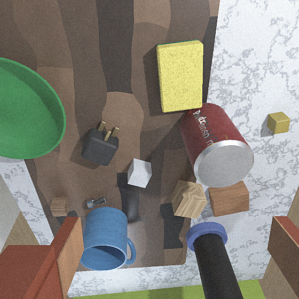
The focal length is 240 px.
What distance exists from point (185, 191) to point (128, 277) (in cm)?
35.5

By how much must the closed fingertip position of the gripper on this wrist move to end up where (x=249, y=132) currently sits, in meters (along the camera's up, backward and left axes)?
(0.064, -0.295, -0.152)

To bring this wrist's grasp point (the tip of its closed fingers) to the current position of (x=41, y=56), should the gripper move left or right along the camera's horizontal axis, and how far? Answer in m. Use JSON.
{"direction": "left", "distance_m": 0.150}

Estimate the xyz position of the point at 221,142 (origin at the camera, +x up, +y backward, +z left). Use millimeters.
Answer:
(8, -277, -81)

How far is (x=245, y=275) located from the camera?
2.196 feet

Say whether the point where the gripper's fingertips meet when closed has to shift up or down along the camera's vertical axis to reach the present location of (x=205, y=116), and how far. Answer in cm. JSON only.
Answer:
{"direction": "up", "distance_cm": 8.1}

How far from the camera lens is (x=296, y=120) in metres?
0.393

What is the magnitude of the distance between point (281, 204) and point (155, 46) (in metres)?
0.413

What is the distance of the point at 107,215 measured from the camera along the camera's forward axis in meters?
0.463

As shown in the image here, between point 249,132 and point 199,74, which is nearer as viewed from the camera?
point 199,74

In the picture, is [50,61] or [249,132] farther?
[249,132]

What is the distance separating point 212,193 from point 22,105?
34.6 centimetres

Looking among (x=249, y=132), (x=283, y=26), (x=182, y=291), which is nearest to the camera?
(x=283, y=26)

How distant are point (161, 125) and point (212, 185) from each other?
0.126m

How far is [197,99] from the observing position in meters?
0.330

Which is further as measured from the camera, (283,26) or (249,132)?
(249,132)

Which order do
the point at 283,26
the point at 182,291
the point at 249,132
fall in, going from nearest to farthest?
1. the point at 283,26
2. the point at 249,132
3. the point at 182,291

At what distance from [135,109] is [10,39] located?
18.0 centimetres

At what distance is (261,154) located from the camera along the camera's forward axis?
428 mm

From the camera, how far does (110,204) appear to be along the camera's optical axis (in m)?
0.477

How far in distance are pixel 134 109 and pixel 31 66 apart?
0.148 metres

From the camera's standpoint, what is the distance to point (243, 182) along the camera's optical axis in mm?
455

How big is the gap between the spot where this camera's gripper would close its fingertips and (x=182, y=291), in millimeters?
749

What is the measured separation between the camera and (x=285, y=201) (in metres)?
0.504

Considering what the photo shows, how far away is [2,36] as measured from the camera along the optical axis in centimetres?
29.7

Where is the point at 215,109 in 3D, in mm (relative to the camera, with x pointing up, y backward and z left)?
(56, -342, -93)

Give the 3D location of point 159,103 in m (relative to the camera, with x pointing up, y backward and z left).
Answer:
(0.069, -0.360, -0.014)
